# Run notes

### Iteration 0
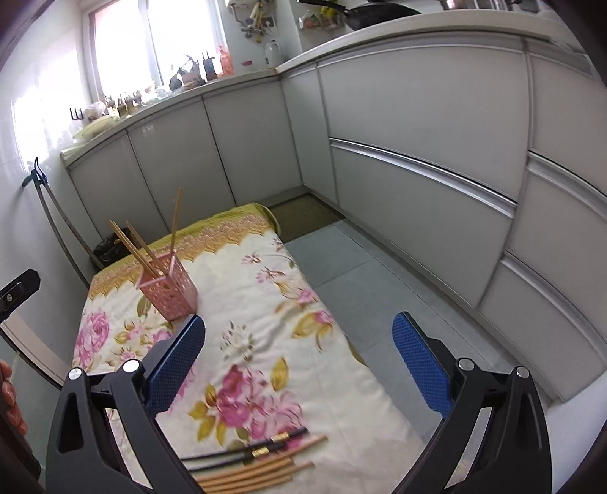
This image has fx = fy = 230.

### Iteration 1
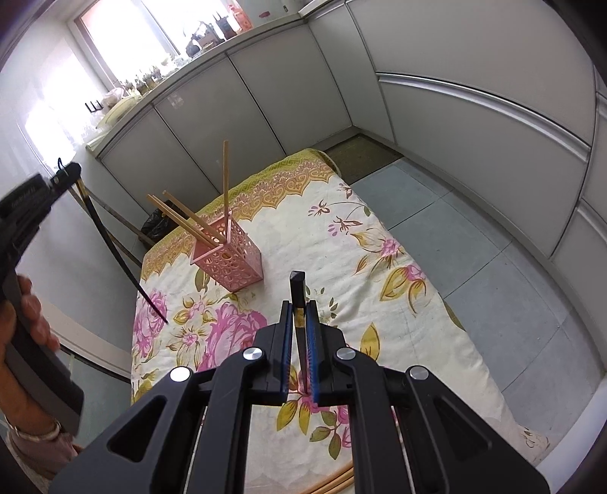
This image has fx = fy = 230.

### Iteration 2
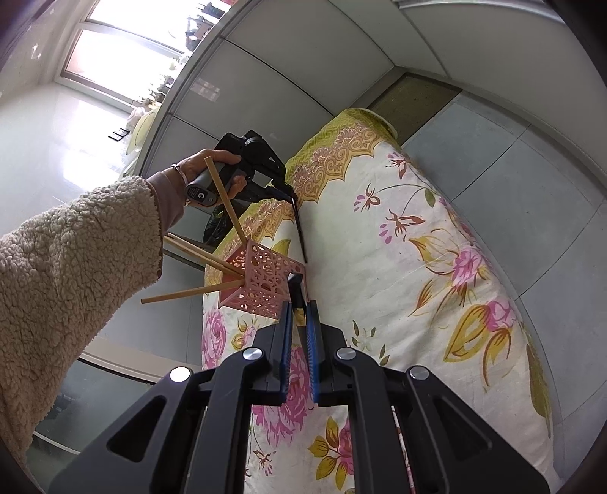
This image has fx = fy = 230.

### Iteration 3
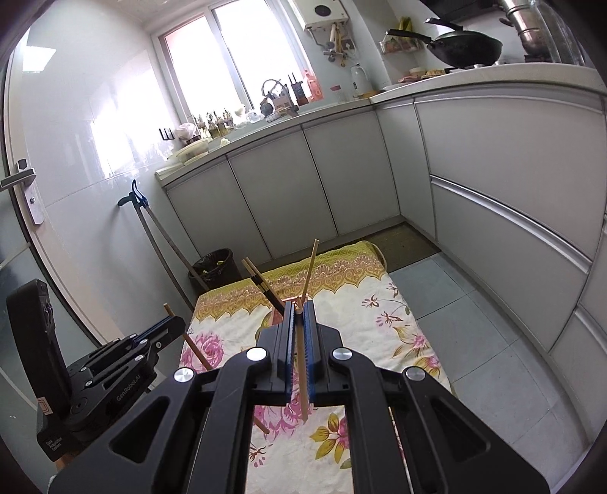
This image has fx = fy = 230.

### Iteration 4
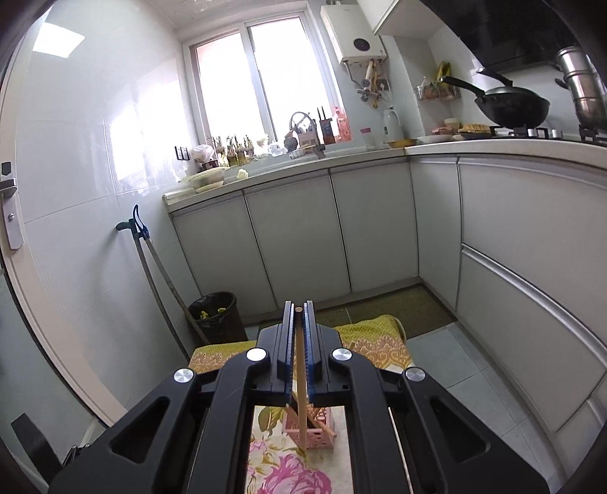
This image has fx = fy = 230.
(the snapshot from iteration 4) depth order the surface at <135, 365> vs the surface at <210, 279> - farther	surface at <210, 279>
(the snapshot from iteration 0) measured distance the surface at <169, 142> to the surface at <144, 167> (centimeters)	18
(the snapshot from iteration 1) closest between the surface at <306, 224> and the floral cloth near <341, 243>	floral cloth near <341, 243>
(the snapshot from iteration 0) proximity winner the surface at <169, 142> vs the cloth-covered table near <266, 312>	cloth-covered table near <266, 312>
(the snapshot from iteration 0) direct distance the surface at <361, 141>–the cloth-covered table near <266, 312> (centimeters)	61
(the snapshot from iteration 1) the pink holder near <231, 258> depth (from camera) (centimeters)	34
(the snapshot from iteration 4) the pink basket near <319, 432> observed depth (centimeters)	29
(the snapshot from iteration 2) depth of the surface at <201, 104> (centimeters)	79
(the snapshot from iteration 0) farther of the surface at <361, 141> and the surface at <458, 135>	surface at <361, 141>
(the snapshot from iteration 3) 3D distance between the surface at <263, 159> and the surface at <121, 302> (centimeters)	90
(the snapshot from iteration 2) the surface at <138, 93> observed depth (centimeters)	109
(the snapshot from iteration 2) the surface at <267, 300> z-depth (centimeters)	29
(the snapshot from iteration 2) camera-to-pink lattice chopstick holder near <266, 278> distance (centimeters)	29
